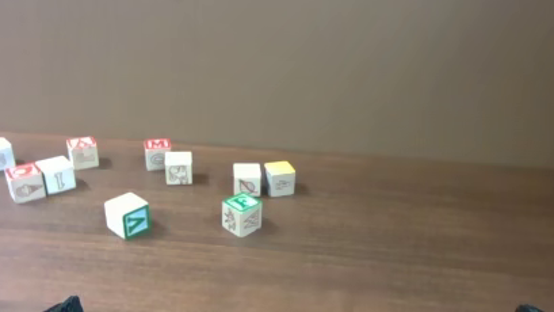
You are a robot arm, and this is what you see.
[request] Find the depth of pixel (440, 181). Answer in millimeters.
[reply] 573 mm.
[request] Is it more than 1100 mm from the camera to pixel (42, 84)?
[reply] No.
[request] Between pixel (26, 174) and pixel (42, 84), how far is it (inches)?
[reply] 7.6 in.
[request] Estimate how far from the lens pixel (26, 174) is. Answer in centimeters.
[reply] 47.1 cm.
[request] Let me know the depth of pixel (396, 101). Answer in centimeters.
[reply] 60.0 cm.
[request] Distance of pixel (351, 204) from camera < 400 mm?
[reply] No.
